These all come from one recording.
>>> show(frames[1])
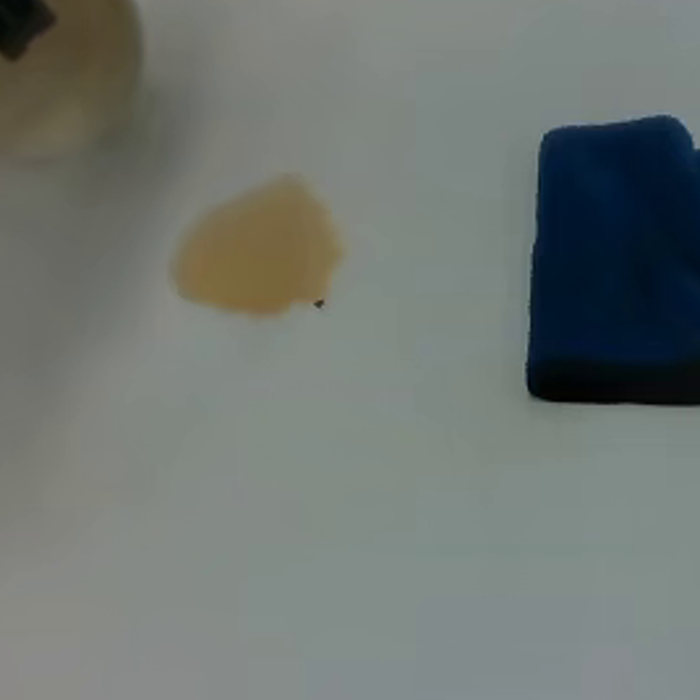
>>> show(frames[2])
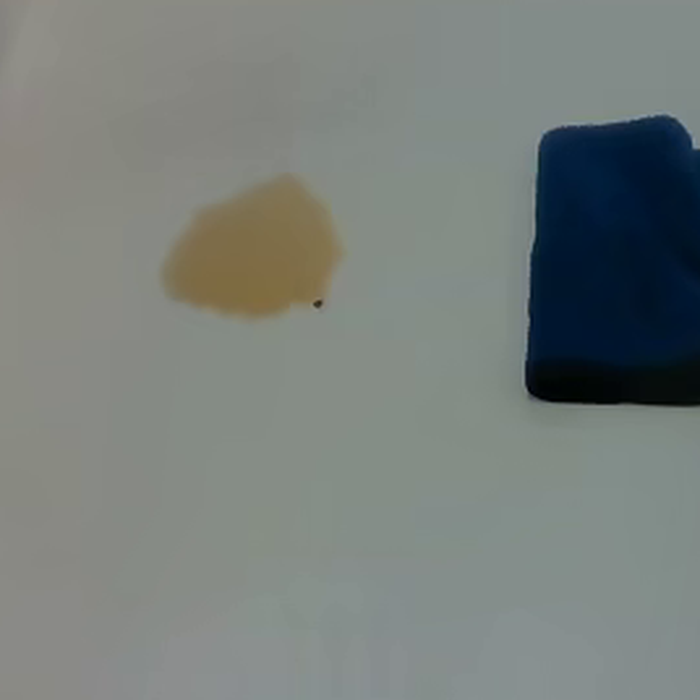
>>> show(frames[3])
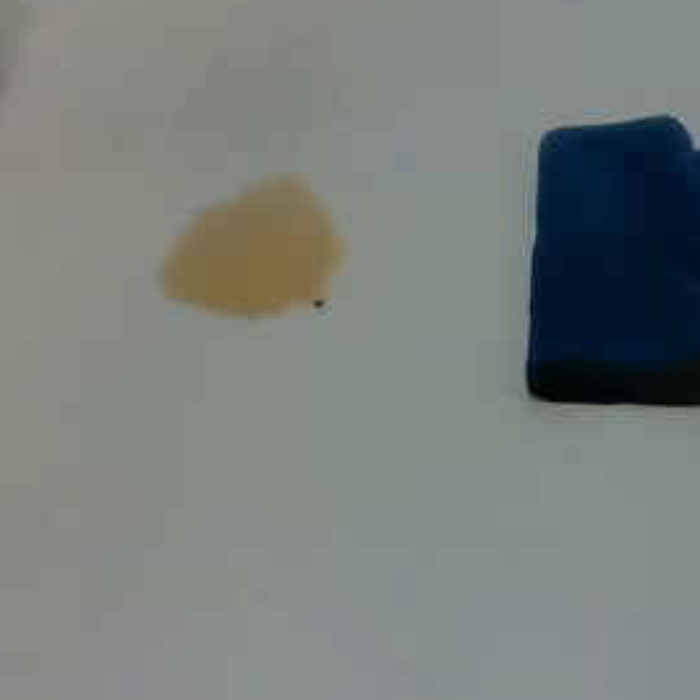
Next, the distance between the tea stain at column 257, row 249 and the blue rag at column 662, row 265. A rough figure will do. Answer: Roughly 0.16m.
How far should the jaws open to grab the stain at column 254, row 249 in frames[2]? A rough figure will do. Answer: Roughly 0.07m.
